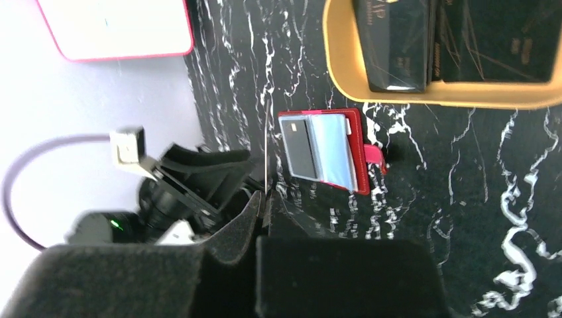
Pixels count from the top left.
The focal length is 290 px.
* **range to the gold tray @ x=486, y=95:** 19 centimeters
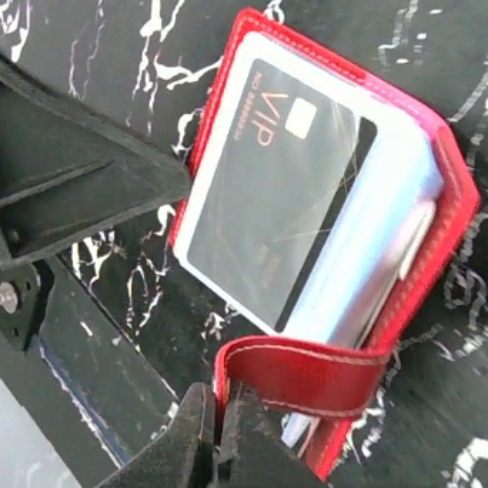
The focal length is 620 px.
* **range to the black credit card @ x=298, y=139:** 21 centimeters
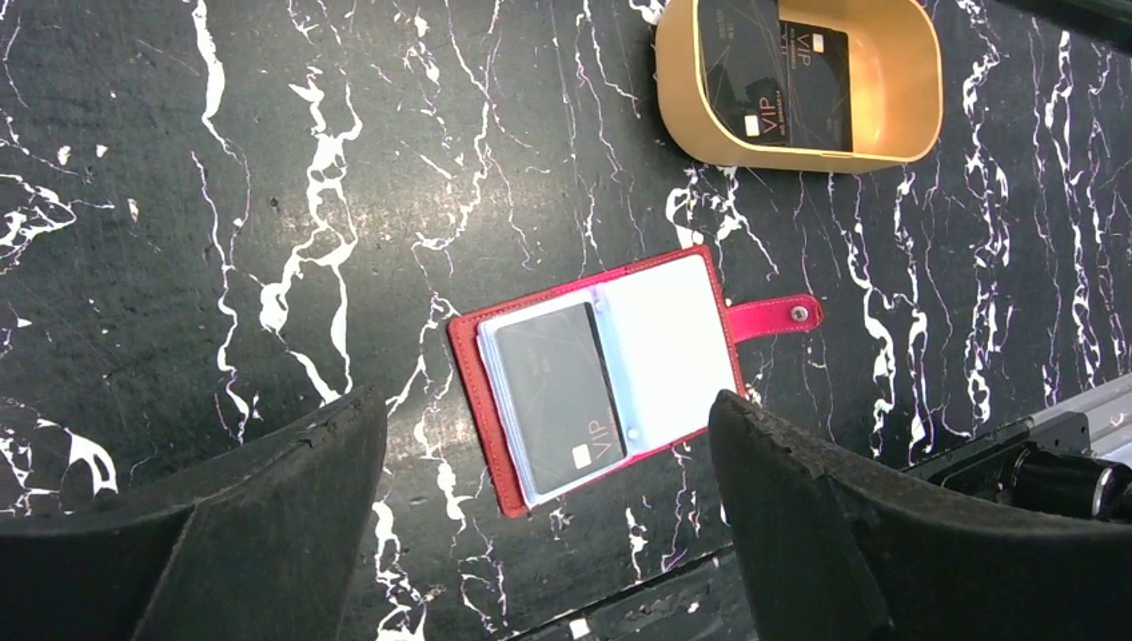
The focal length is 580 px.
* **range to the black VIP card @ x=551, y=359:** 29 centimeters
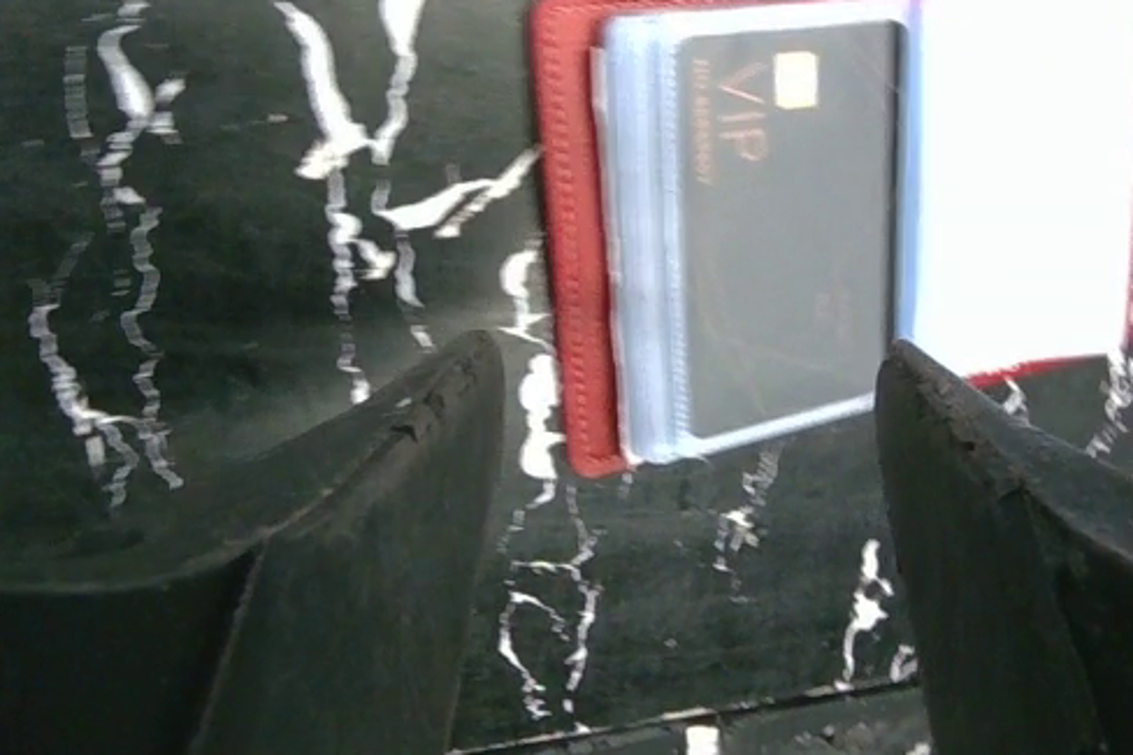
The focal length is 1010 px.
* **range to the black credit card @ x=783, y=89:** 20 centimeters
